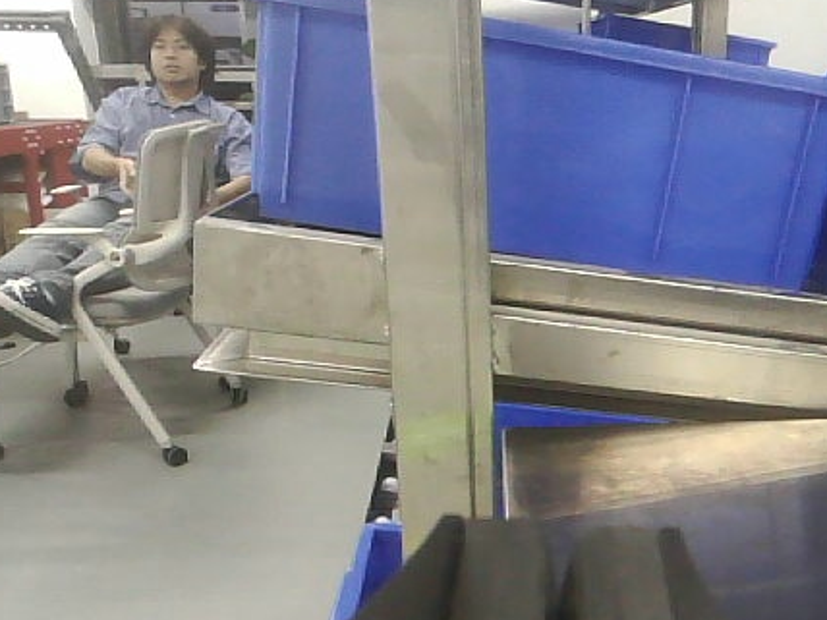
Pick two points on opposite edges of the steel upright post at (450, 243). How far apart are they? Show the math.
Physical size ~ 6.2 cm
Edge pixels: (384, 245), (488, 242)
Size in pixels = sqrt((488 - 384)**2 + (245 - 242)**2) = 104 px
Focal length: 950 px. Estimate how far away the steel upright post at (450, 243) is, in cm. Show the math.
Distance = focal length * physical size / size in pixels = 950 * 6.2 / 104 = 56.6 cm
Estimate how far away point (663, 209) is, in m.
0.733
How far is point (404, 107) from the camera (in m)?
0.545
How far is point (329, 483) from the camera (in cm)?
234.1
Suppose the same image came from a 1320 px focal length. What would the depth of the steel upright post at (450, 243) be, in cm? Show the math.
Distance = focal length * physical size / size in pixels = 1320 * 6.2 / 104 = 78.7 cm
